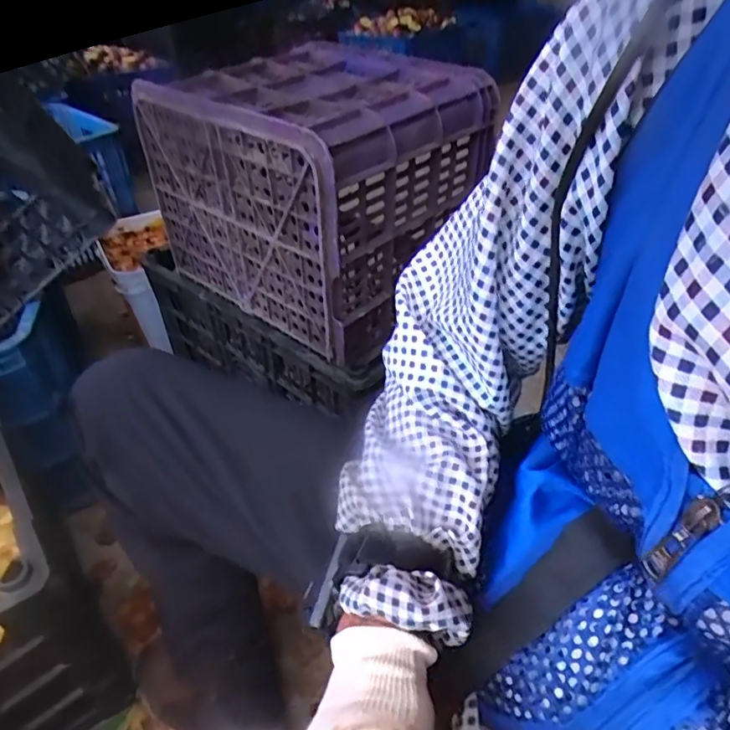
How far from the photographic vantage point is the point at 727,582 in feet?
0.567

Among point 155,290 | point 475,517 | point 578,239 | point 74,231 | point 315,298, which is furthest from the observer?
point 155,290

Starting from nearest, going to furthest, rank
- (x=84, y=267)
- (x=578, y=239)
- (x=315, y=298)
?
1. (x=578, y=239)
2. (x=315, y=298)
3. (x=84, y=267)

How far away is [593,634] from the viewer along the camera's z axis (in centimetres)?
27.3

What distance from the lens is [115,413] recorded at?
41.4 centimetres

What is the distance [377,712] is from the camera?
24.5 cm

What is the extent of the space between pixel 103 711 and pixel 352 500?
0.478 m

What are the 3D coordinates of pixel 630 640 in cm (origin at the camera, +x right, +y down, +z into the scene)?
(12.9, 13.4, 26.1)

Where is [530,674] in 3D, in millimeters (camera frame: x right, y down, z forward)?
(88, 165, 287)

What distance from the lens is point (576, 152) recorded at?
22.4 cm

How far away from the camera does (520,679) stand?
290 millimetres

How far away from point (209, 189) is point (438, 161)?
0.991 feet

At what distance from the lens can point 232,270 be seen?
2.424ft

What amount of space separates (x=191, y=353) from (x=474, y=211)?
727 millimetres

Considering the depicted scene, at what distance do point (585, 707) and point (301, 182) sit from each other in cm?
48.8

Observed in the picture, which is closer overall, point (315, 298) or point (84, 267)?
point (315, 298)

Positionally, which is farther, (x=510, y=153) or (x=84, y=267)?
(x=84, y=267)

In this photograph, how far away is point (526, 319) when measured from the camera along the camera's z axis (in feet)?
1.004

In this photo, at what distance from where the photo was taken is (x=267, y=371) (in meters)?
0.770

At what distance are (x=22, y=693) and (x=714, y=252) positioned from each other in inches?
25.22

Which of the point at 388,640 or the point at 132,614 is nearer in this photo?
the point at 388,640

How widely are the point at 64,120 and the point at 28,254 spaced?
0.800 m

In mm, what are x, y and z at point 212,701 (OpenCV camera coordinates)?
(-136, 300, 480)
